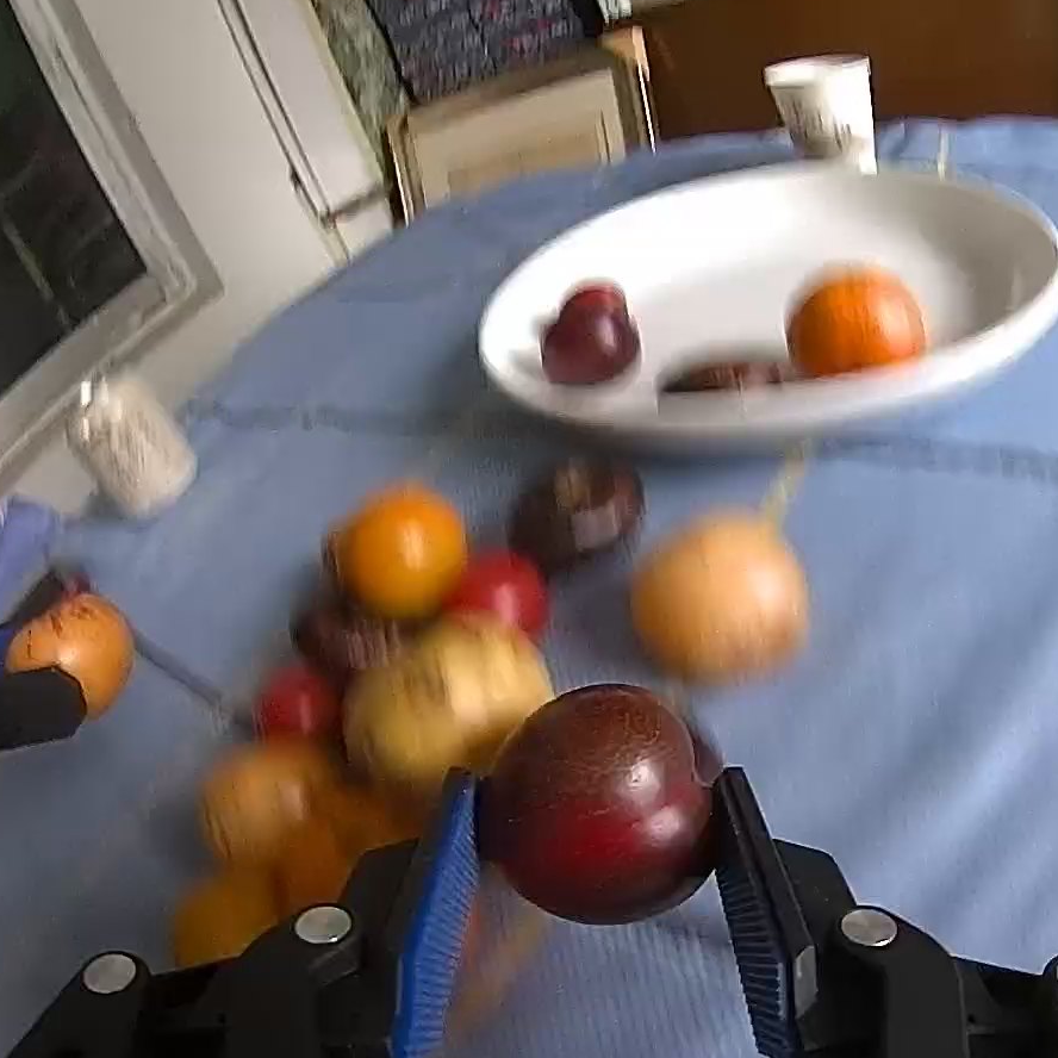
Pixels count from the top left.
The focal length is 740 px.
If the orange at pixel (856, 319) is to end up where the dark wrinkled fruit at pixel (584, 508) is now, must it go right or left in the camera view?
Left.
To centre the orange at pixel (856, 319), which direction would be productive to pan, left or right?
Right.
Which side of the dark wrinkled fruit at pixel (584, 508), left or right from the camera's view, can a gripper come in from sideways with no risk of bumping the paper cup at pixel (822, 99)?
Left.
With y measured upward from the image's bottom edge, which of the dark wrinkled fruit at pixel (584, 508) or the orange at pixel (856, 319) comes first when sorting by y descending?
The orange.
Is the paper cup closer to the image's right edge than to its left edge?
Yes.
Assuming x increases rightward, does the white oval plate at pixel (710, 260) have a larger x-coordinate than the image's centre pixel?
Yes.
